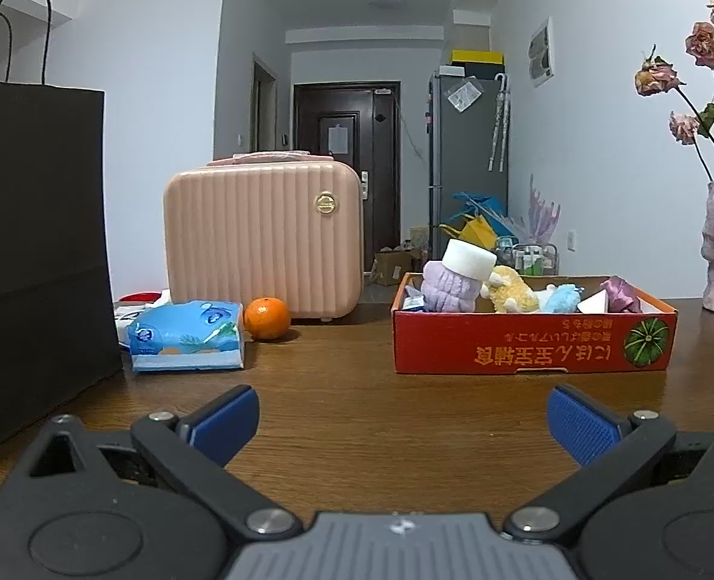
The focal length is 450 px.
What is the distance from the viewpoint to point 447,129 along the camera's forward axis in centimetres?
302.6

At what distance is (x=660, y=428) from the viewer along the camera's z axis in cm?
8.0

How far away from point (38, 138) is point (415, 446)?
447 mm

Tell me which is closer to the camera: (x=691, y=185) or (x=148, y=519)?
(x=148, y=519)

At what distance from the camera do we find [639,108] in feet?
4.039

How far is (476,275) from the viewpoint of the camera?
50.2 centimetres

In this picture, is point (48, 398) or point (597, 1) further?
point (597, 1)

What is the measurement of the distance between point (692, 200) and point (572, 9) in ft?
4.079

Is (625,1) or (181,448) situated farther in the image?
(625,1)

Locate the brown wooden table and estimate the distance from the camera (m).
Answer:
(345, 404), 0.420 m

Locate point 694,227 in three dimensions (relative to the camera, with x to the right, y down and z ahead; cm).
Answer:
(92.6, -16.9, 99.1)

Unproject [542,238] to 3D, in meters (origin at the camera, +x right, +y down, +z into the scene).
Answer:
(1.024, -0.283, 2.357)

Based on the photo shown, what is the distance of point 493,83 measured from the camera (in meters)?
2.920

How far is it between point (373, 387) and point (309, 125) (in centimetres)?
472.9

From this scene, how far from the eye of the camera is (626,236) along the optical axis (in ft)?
4.617

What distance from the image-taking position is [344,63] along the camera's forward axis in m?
4.523

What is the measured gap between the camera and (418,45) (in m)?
4.314

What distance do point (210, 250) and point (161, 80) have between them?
2.620 m
